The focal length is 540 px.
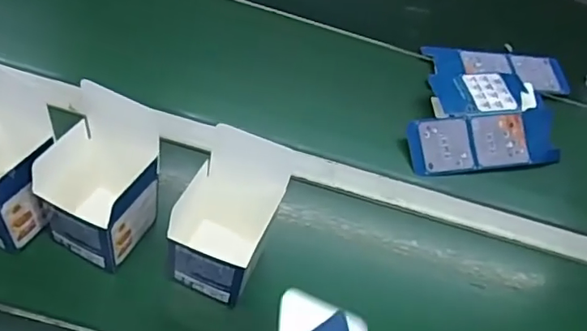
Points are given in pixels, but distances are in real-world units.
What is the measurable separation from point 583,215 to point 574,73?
1.186ft

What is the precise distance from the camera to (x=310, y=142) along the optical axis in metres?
0.79

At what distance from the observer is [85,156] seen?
55.2 cm

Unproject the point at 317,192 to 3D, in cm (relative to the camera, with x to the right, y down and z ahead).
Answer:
(3.0, 3.4, 66.1)

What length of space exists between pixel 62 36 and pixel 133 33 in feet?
0.32

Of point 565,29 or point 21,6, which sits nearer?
point 21,6

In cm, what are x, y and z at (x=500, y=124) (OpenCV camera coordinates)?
(29.0, -5.7, 75.1)

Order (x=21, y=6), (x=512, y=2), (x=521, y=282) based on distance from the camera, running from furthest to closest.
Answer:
1. (x=512, y=2)
2. (x=21, y=6)
3. (x=521, y=282)

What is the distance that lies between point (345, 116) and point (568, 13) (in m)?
0.43

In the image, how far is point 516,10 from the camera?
863mm

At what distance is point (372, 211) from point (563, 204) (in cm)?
62.8

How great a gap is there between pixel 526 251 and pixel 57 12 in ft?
2.30

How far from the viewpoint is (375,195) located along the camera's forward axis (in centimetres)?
68.2

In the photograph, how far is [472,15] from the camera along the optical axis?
2.873 ft

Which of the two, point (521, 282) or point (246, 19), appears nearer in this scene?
point (521, 282)

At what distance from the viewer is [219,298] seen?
0.56m

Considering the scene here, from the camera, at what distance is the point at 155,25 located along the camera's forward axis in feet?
2.52

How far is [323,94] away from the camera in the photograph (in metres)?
0.77

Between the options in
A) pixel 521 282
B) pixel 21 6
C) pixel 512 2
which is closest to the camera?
pixel 521 282

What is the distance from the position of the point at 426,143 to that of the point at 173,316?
393mm

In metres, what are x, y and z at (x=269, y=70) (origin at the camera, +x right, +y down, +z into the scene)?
(-0.035, -0.137, 0.778)

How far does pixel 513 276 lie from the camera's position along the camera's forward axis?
66.5 centimetres

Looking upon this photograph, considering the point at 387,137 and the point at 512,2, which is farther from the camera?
the point at 512,2
